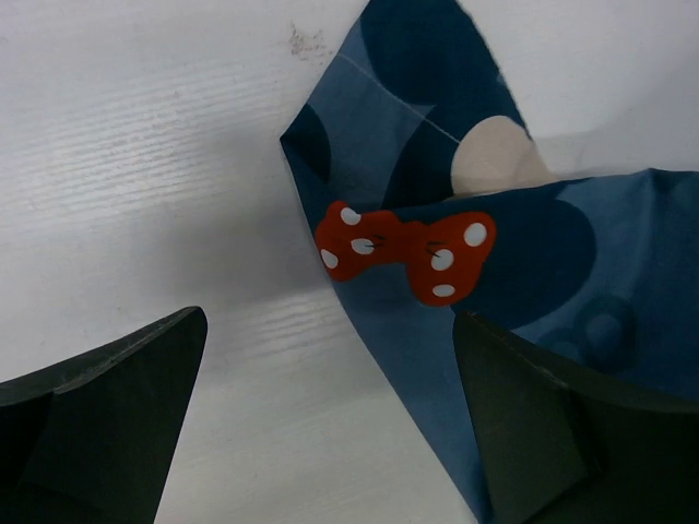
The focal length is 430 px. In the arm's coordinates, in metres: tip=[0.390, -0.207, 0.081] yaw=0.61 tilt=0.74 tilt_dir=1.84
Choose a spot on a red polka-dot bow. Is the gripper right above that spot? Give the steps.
Red polka-dot bow: pixel (404, 246)
Spot straight below the gripper: (300, 284)
Error right in the picture ≈ 0.043 m
Error up in the picture ≈ 0.019 m
Picture right, in the arm's axes = (cos(yaw), sin(yaw)) = (cos(0.61), sin(0.61)) = (0.820, 0.573)
Picture up, in the arm's axes = (-sin(yaw), cos(yaw)) = (-0.573, 0.820)
Move = error right × picture right + error up × picture up = 0.043 × (0.820, 0.573) + 0.019 × (-0.573, 0.820) = (0.024, 0.040) m
Target = tip + move = (0.390, -0.207) + (0.024, 0.040) = (0.414, -0.167) m
Distance to move = √(0.024² + 0.040²) = 0.047 m
Lined up (within 0.02 m)? 0.047 ≥ 0.02, so no
